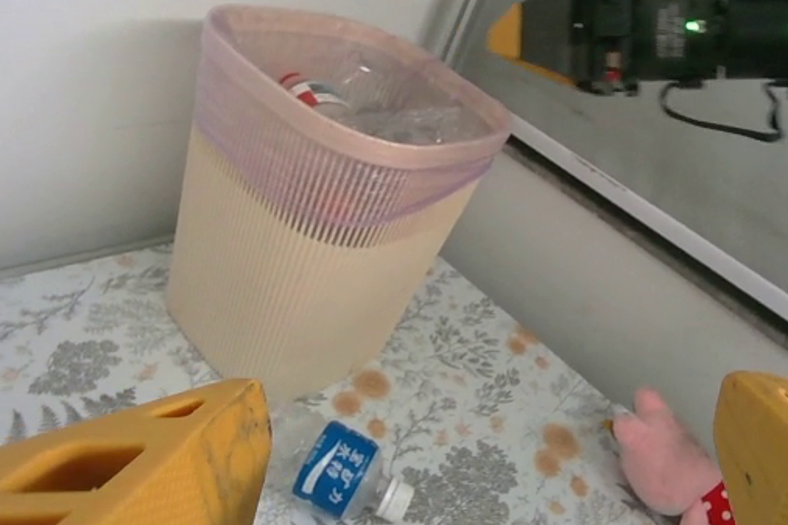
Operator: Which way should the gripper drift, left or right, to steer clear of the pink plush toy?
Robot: Left
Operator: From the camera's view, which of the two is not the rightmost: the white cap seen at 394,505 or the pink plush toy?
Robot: The white cap
